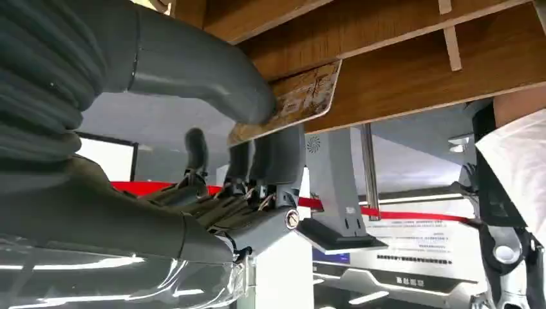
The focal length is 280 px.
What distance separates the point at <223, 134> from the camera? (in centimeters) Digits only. 287
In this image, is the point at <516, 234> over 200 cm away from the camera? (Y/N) N
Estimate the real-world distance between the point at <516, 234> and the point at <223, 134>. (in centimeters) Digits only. 235
